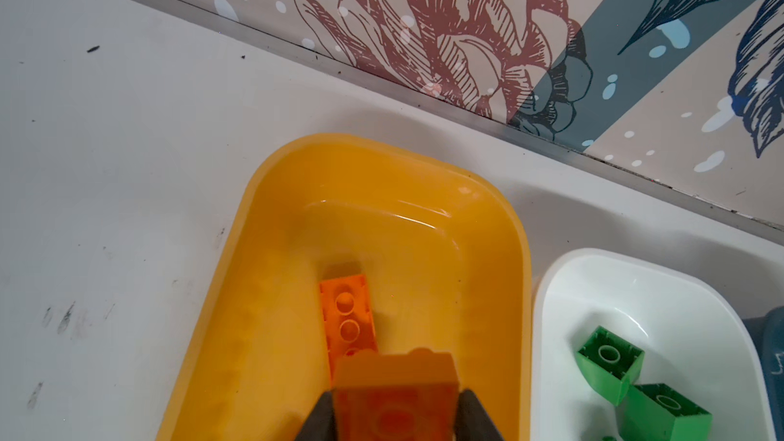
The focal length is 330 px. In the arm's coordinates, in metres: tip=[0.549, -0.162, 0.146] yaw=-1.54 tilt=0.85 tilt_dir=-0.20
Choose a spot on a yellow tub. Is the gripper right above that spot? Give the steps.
Yellow tub: pixel (255, 258)
Going straight down, the gripper lands at: (343, 375)
Error right in the image ≈ -0.055 m
Error up in the image ≈ 0.060 m
Image right, in the arm's axes = (cos(yaw), sin(yaw)) = (cos(-1.54), sin(-1.54)) = (0.031, -1.000)
Image up, in the arm's axes = (-sin(yaw), cos(yaw)) = (1.000, 0.031)
Move = error right × image right + error up × image up = -0.055 × (0.031, -1.000) + 0.060 × (1.000, 0.031) = (0.058, 0.057) m
Target = tip + move = (0.549, -0.162) + (0.058, 0.057) = (0.607, -0.105) m
Length of the move = √(0.058² + 0.057²) = 0.081 m
Lined up (within 0.02 m)? 0.081 ≥ 0.02, so no
